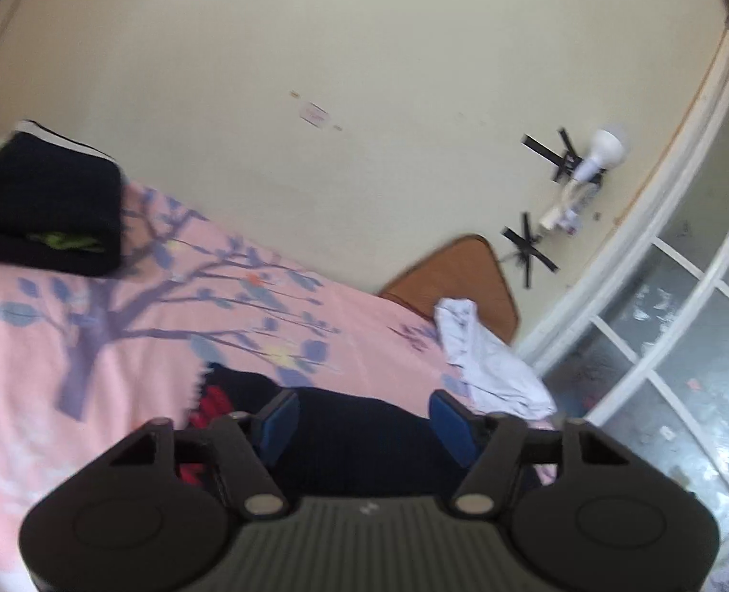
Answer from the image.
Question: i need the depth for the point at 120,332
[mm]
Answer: about 228 millimeters

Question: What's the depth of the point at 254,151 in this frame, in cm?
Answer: about 44 centimeters

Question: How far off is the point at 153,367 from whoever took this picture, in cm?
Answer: about 22 centimeters

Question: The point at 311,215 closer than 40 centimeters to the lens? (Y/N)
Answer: N

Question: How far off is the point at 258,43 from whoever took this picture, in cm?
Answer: about 35 centimeters

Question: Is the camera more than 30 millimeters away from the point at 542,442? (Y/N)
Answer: Y

